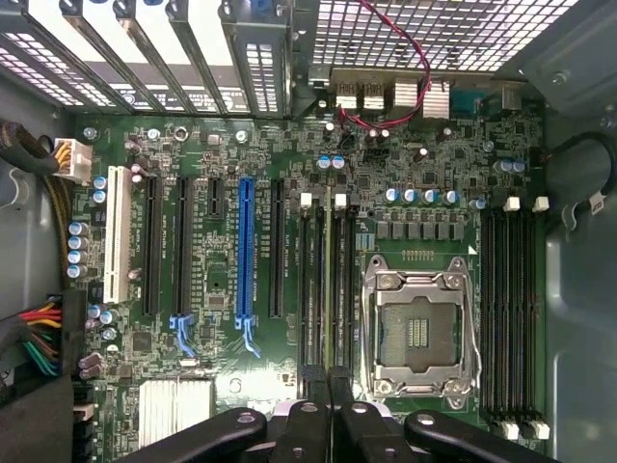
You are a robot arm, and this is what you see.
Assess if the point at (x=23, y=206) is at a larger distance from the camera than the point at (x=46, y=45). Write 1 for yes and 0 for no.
1

